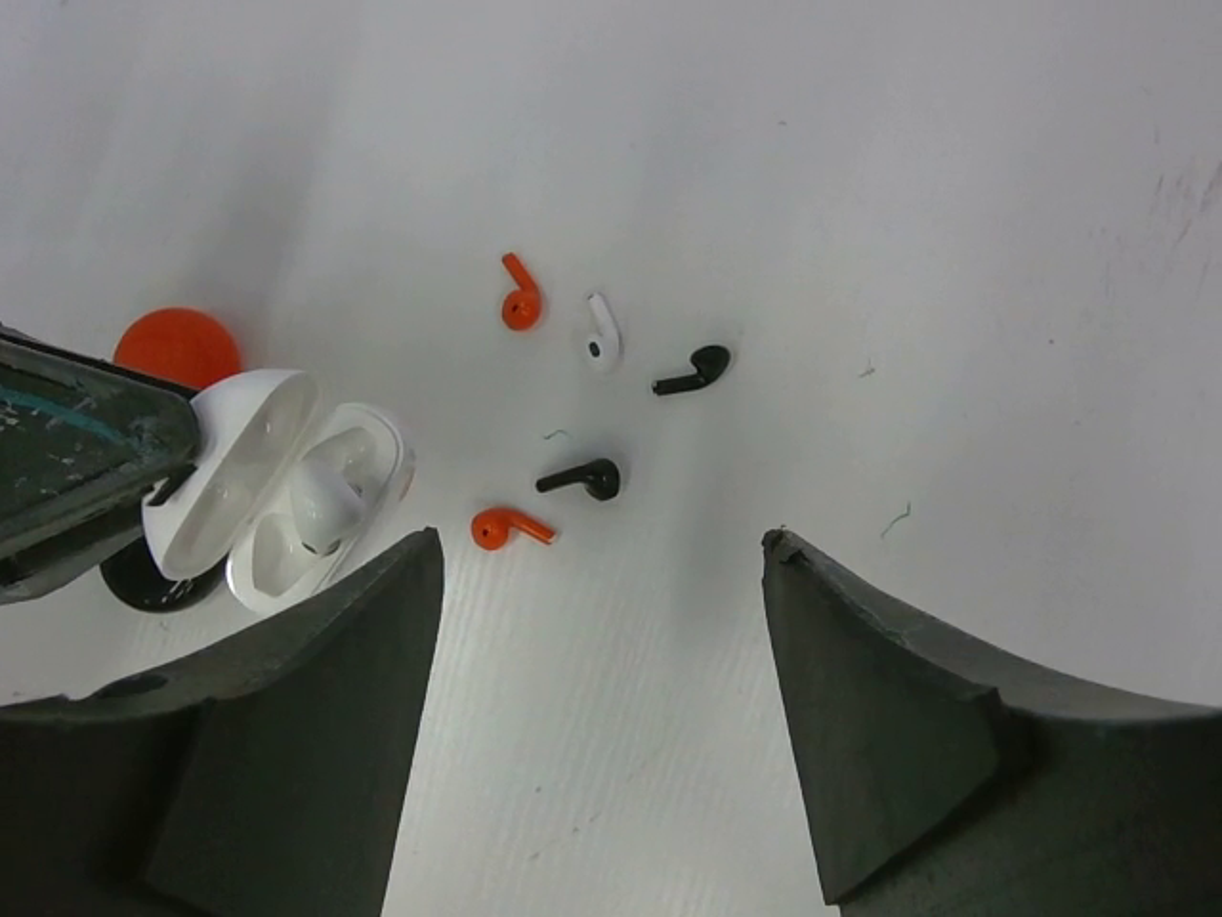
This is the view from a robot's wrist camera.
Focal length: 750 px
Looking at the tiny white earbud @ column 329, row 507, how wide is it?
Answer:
1.5 cm
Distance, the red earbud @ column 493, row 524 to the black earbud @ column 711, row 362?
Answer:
10.4 cm
